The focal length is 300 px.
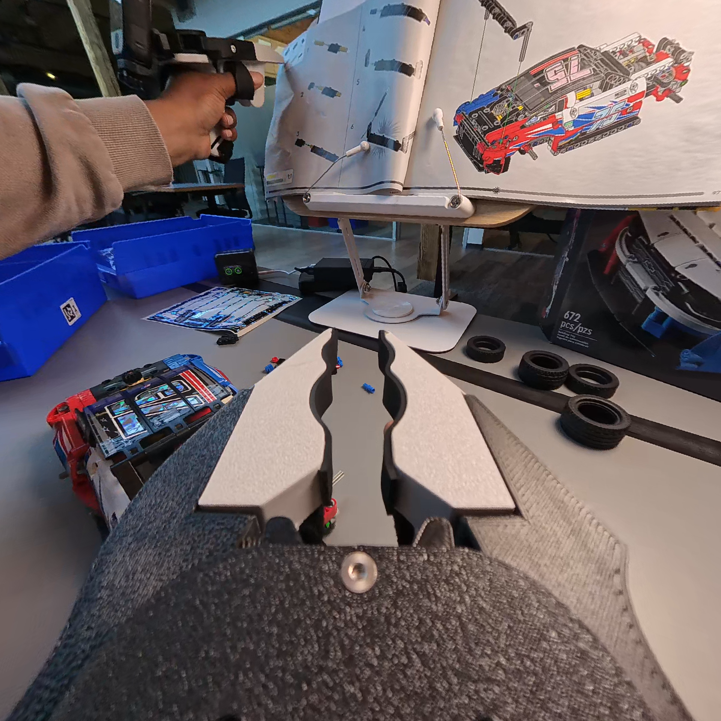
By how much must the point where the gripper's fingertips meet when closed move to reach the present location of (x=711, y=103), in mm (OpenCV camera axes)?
(251, -169, 64)

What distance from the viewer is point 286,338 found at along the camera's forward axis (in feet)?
1.356

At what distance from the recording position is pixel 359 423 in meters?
0.274

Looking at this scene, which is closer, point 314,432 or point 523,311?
point 314,432

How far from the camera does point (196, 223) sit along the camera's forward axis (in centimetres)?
77.5

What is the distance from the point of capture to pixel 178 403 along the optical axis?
0.197 metres

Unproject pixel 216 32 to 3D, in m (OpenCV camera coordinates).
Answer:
(-1.969, -4.490, 4.136)

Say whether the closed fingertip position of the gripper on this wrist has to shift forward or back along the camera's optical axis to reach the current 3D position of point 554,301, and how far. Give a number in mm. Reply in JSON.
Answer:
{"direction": "forward", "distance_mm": 224}

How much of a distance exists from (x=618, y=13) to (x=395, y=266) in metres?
2.925

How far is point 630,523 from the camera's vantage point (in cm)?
19.1

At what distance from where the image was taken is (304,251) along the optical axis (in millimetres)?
3783

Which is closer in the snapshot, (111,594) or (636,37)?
(111,594)

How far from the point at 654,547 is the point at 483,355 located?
20.5 centimetres

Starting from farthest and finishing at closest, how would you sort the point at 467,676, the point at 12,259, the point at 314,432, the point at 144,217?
the point at 144,217, the point at 12,259, the point at 314,432, the point at 467,676

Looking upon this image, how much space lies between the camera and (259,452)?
0.245ft

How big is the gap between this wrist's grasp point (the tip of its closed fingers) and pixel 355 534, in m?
0.130

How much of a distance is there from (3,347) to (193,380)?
0.912 feet

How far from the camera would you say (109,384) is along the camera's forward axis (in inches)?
10.04

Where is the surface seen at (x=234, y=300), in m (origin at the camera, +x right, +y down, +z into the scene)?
(-0.217, -0.104, 0.522)

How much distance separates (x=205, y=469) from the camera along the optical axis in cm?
7.0

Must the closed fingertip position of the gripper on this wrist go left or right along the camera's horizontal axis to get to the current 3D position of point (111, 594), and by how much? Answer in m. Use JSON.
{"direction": "left", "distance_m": 0.041}

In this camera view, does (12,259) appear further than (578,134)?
Yes

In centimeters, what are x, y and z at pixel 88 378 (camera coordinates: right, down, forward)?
(-31.5, 2.1, 35.0)

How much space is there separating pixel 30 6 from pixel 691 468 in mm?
8148

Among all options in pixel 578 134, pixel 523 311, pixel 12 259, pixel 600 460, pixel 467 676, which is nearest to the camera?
pixel 467 676

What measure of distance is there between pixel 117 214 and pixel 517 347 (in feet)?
12.690

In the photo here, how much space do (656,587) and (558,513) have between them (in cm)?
17.8
